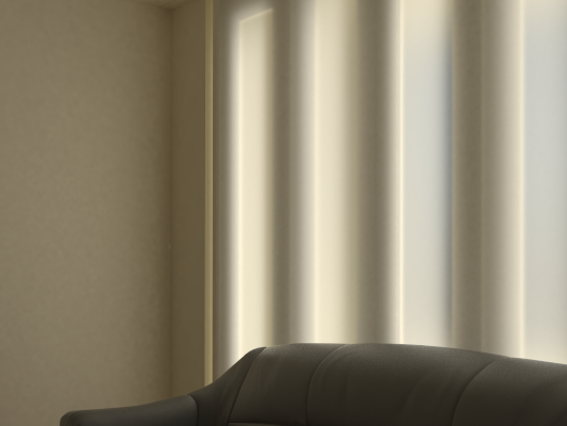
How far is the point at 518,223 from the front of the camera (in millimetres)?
3142

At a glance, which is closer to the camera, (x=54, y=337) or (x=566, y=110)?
(x=566, y=110)

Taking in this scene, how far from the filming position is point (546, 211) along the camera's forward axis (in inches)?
120

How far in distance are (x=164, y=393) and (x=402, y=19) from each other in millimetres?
2390

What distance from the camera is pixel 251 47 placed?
4.45 metres

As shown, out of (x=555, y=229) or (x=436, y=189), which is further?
(x=436, y=189)

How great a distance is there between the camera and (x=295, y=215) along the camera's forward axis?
13.5ft

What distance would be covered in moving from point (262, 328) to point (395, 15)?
4.95 feet

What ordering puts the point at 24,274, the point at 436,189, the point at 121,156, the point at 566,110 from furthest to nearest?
the point at 121,156
the point at 24,274
the point at 436,189
the point at 566,110

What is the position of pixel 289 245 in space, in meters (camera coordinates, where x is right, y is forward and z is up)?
(0.03, 4.14, -0.14)

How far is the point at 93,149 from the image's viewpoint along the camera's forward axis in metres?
4.79

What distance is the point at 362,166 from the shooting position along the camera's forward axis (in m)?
3.78

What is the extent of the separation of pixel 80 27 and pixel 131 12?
31cm

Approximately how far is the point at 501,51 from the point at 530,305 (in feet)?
2.82

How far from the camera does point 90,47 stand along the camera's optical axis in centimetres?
482

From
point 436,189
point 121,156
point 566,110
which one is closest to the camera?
point 566,110

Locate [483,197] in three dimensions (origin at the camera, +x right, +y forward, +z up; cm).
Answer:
(69, 327, 5)

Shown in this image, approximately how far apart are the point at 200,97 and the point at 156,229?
731 millimetres

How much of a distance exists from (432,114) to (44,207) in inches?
81.9

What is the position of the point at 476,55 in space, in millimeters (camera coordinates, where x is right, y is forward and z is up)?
(666, 3335, 540)

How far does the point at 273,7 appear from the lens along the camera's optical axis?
432 cm

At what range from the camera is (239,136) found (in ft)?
14.8
